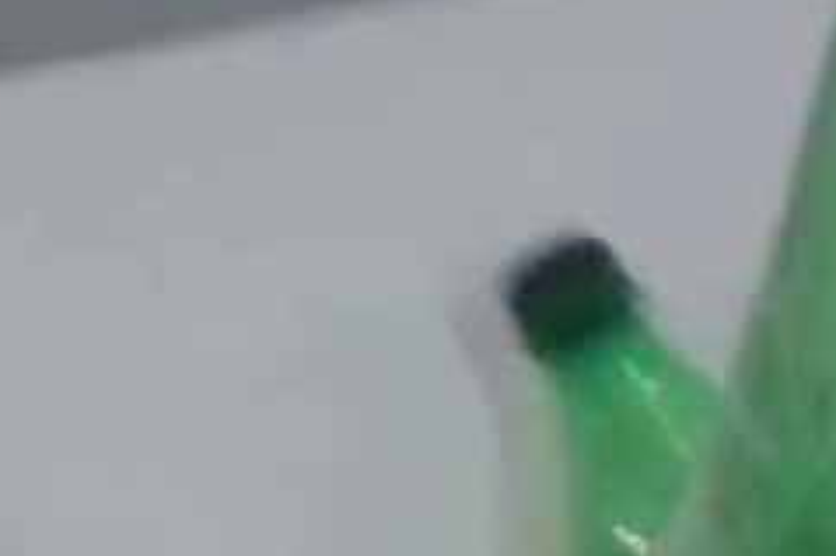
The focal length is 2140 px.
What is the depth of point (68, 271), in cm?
53.5
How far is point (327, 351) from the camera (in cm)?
52.6
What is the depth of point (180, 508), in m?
0.50
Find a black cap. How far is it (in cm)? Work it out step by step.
Pixel: (564, 288)
Opposite edges: (516, 319), (619, 268)
Span in the image = sqrt((619 - 516)^2 + (319 - 268)^2) = 115 px
True span ≈ 2.6 cm
Distance from the camera = focal length * true span / span in the image = 2140 * 2.6 / 115 = 48.4 cm
